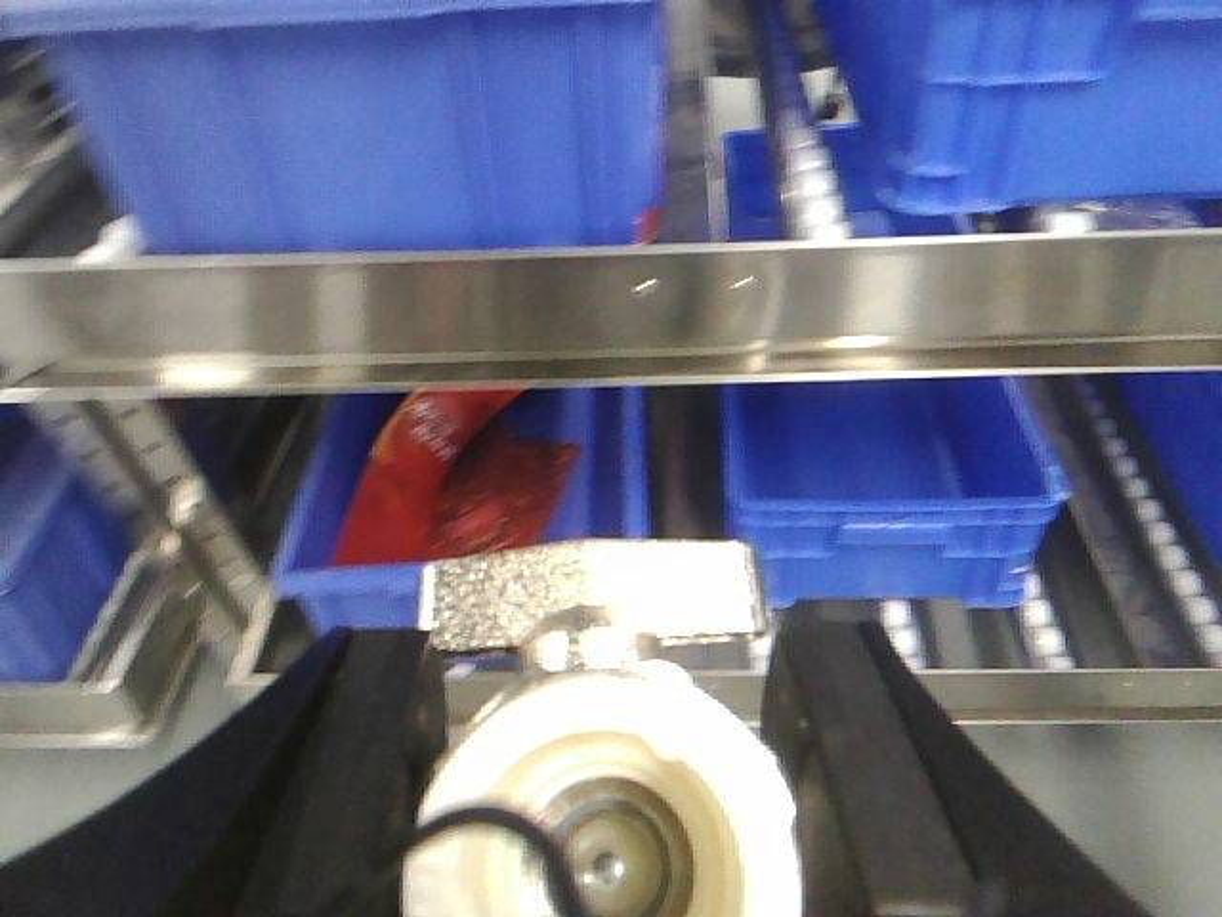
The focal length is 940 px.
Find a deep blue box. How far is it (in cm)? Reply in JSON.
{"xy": [287, 125], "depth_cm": 51.8}
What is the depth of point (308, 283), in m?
0.563
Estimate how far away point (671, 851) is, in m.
0.105
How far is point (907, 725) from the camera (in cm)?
9.4
